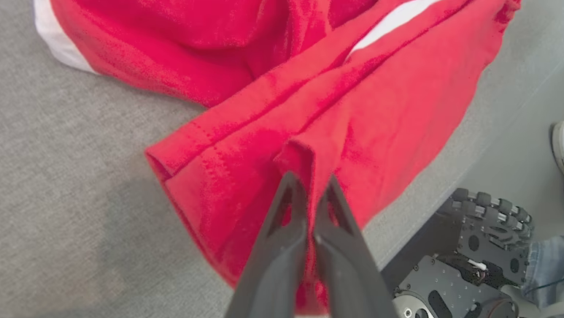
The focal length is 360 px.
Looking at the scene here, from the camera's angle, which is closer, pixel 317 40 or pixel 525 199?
pixel 317 40

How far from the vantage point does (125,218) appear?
16.8 centimetres

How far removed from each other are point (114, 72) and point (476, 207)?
52.9cm

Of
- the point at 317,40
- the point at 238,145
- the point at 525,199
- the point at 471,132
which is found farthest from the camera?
the point at 525,199

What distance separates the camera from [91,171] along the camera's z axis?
16.3 cm

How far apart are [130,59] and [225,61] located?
0.142 feet

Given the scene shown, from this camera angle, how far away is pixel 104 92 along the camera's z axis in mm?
166

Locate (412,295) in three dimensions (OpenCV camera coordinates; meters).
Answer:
(0.196, 0.205, 0.542)

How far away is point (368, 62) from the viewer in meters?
0.17

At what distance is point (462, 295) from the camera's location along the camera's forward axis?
577 millimetres

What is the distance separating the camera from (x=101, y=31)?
153 mm

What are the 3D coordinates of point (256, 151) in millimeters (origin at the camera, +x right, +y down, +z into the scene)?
(-10, -3, 144)

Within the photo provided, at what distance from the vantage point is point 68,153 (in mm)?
160

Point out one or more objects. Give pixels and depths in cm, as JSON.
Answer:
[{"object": "garment", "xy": [287, 58], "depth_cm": 17.8}]

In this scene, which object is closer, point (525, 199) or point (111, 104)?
point (111, 104)

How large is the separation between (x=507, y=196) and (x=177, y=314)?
2.685ft

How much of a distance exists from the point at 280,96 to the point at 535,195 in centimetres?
91.6

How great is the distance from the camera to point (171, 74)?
0.17m
